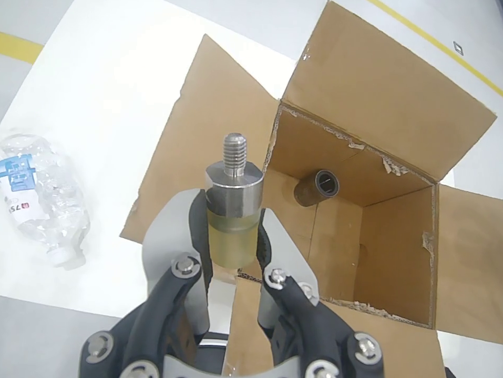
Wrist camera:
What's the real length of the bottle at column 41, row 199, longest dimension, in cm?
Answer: About 19.3 cm.
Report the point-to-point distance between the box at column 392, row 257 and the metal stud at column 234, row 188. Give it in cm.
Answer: About 42.6 cm.
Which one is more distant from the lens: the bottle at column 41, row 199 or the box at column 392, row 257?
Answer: The box.
